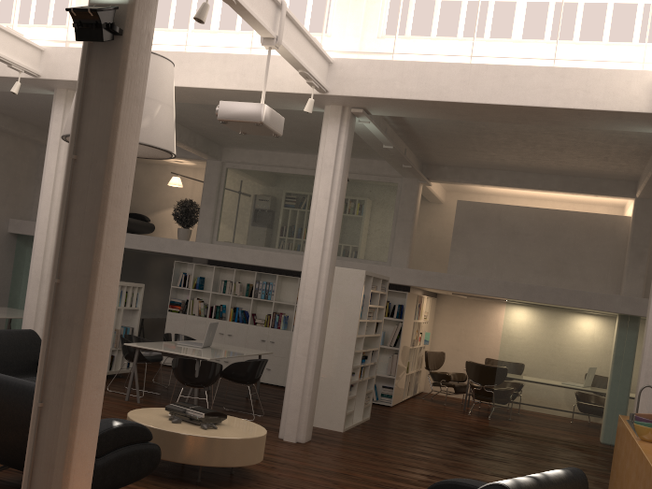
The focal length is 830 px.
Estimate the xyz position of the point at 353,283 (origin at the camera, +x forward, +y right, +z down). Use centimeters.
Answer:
(1381, 45, 65)

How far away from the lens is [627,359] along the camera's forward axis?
16534mm

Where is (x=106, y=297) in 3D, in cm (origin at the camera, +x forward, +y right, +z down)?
(629, -169, 41)

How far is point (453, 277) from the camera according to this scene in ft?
56.3

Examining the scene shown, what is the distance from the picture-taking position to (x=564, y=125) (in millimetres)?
11842

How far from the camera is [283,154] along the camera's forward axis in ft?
63.5

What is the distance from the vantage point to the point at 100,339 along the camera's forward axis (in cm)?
626

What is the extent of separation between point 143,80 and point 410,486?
627cm

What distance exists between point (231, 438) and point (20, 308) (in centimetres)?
1343

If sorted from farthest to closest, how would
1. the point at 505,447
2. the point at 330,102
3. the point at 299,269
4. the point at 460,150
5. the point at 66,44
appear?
the point at 299,269 → the point at 460,150 → the point at 505,447 → the point at 66,44 → the point at 330,102

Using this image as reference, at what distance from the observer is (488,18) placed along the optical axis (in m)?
12.4

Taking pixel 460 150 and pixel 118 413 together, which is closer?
pixel 118 413

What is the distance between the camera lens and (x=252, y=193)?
19.7 meters

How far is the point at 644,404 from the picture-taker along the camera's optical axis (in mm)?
10926

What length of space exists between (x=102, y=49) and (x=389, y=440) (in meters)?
9.04

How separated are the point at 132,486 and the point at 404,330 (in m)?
10.4

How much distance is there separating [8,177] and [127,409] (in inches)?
383

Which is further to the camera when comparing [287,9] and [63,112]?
[63,112]

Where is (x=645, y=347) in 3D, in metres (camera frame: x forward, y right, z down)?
(11.02, 4.14, 1.34)

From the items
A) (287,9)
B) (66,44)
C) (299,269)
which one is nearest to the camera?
(287,9)

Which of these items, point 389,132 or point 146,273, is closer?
point 389,132

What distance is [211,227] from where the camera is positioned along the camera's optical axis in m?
19.7

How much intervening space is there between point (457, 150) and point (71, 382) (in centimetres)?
1158
